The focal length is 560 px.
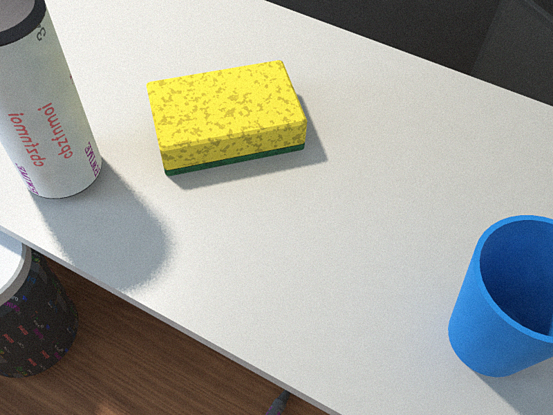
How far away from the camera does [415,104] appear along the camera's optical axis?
0.437m

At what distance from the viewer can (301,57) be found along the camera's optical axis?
46.3cm

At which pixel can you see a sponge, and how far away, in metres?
(226,117), 0.383 metres

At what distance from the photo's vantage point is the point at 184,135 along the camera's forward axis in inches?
14.67

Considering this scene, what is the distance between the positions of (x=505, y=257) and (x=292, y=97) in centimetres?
17.7

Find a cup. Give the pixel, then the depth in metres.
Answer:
(514, 290), 0.326 metres

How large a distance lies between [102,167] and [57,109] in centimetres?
8.0

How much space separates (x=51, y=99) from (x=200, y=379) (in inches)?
10.26

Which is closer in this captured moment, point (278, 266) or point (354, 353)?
point (354, 353)

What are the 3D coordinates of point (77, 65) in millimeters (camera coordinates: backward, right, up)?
(-450, -159, 113)

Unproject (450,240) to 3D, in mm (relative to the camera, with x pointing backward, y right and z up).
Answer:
(-369, 114, -21)

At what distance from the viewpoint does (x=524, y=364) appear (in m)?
0.286

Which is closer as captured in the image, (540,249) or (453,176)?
(540,249)

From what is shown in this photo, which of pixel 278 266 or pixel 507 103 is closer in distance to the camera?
pixel 278 266

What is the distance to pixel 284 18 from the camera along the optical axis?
1.609 ft

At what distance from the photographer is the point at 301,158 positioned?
403mm

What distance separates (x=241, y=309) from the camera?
0.338 metres

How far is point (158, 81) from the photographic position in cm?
40.0

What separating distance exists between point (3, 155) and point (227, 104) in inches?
6.39
